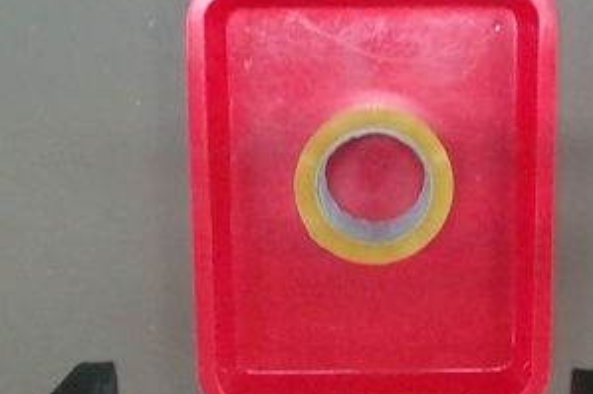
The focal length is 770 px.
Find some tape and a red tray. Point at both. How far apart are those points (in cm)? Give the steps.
Tape: pixel (354, 238), depth ≈ 54.1 cm
Red tray: pixel (371, 274), depth ≈ 59.5 cm
Gap in the image plane ≈ 3.8 cm
Depth gap = 59.5 - 54.1 = 5.4 cm
Total distance = √(gap in the image plane² + depth gap²) = √(3.8² + 5.4²) = 6.6 cm
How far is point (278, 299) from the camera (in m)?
0.596
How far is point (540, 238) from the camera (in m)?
0.570
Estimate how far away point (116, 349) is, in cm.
59.8
